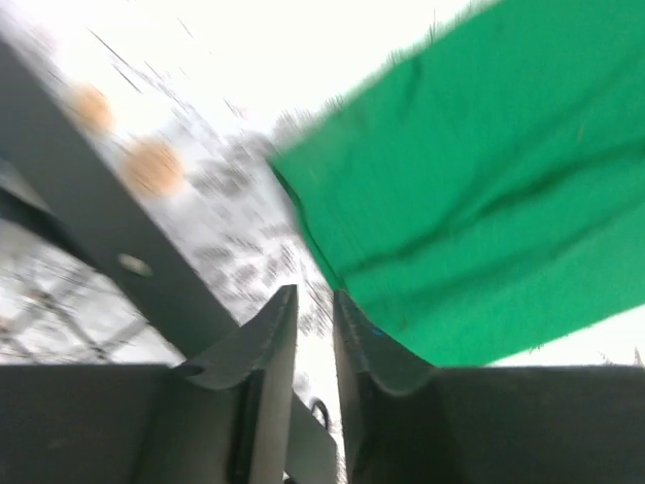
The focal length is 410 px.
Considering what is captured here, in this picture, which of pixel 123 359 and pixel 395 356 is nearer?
pixel 395 356

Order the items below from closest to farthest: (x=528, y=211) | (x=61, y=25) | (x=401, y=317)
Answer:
(x=61, y=25) < (x=528, y=211) < (x=401, y=317)

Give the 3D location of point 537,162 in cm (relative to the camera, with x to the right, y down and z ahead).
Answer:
(11.2, -4.1, 21.0)

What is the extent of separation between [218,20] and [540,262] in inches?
8.36

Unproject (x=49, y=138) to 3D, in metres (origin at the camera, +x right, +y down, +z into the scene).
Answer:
(-0.104, -0.040, 0.152)

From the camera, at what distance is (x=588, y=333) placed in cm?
25.4

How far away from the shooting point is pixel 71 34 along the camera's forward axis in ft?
0.606

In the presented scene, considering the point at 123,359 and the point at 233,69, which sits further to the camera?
the point at 123,359

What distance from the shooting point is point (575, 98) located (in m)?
0.201

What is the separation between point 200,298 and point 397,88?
0.137 metres

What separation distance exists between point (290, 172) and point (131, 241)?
8.4 centimetres

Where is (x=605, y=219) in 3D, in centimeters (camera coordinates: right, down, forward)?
(15.7, -1.2, 22.4)

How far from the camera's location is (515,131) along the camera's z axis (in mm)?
205

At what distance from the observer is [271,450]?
8.0 cm

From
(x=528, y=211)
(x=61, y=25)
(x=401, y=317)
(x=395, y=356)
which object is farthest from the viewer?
(x=401, y=317)

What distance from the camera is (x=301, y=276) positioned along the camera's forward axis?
23.2cm

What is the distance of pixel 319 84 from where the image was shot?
7.79 inches

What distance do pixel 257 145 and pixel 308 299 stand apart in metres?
0.091

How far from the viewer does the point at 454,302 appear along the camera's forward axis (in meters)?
0.238

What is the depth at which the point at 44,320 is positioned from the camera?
230 millimetres

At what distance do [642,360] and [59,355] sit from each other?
370mm

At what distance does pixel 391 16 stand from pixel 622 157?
0.141 meters

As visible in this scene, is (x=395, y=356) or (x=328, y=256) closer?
(x=395, y=356)
